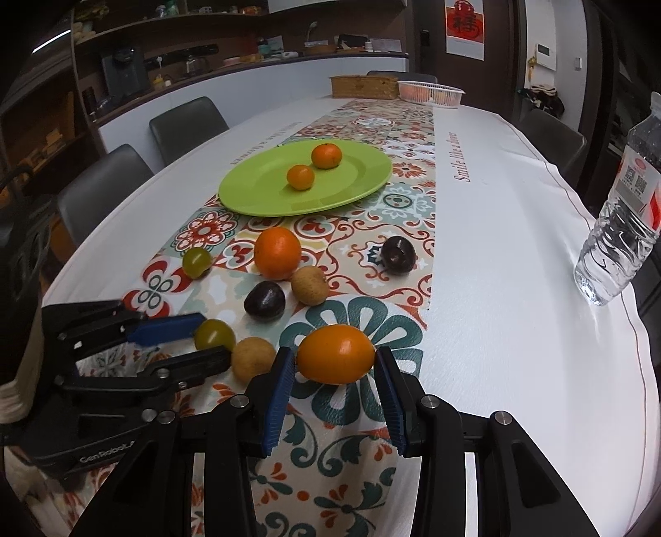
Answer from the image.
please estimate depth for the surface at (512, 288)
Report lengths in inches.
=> It's about 7 inches away.
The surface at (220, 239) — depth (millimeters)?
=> 245 millimeters or so.
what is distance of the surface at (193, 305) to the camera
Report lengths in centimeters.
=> I'd say 19 centimeters.
